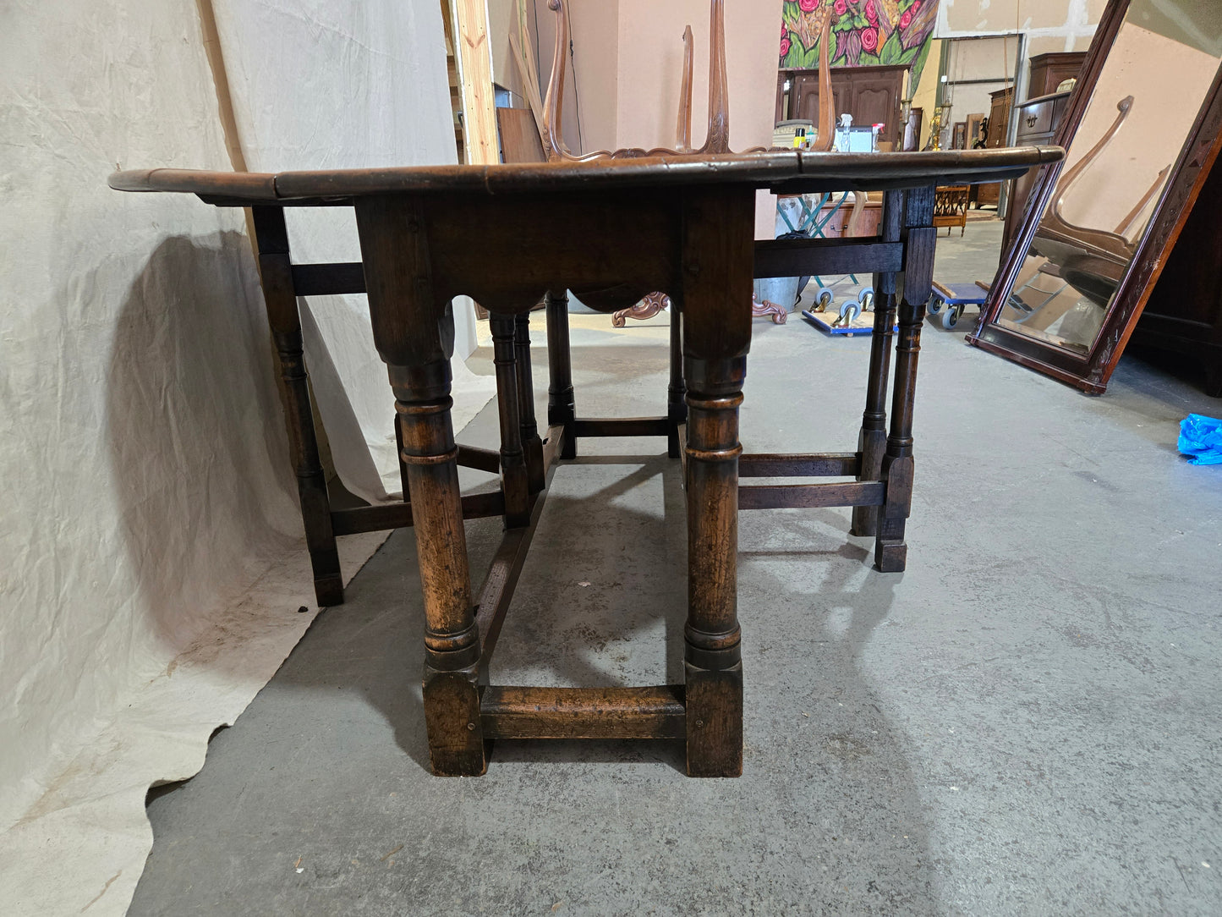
what depth is the oak gateleg table at
1. 0.72 m
2. 1.34 m
Answer: 2
Estimate depth: the point at (1129, 714).
1. 6.84 m
2. 1.58 m
3. 3.29 m
4. 14.23 m
Answer: 2
What is the depth value of the point at (630, 256)?
1. 1.30 m
2. 2.11 m
Answer: 1
If you stretched a string from the oak gateleg table located at (704, 389) straight to the point at (2, 405), how long would it be?
1. 2.44 m
2. 1.18 m
3. 5.05 m
Answer: 2
